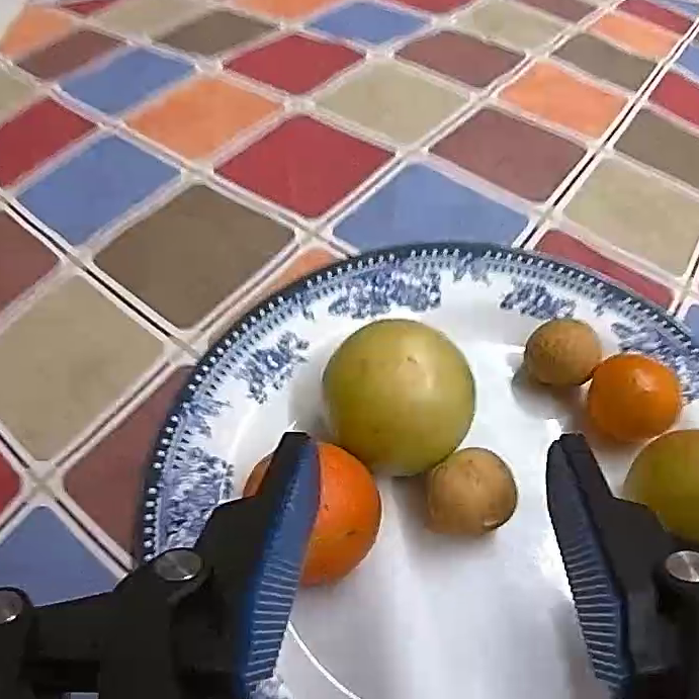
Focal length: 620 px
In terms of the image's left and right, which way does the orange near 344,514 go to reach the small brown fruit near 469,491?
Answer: Right
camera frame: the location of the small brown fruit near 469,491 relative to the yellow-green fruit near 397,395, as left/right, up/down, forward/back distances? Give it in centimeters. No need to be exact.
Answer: 2 centimeters right; 3 centimeters down; 0 centimeters back
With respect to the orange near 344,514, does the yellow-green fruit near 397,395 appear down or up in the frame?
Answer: Up
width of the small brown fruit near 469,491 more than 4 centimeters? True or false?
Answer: False
